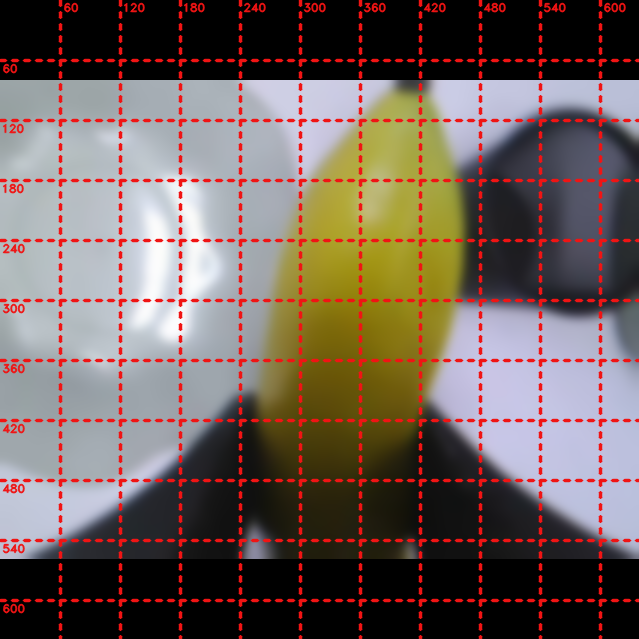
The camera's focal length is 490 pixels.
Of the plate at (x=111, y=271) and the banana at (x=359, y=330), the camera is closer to the banana.
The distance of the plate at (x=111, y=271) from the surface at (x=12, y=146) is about 7.6 cm.
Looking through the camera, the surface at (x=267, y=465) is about 9.9 cm away.
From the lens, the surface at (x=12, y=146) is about 24.7 cm away.
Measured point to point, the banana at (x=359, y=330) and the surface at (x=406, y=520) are 4.9 cm apart.
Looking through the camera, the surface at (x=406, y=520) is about 10.2 cm away.
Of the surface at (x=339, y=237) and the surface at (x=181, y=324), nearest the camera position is the surface at (x=339, y=237).
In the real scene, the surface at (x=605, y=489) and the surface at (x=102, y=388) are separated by 31.5 cm, point to point.
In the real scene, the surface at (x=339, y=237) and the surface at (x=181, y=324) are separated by 20.9 cm, point to point.
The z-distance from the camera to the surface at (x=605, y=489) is 32.0 cm.
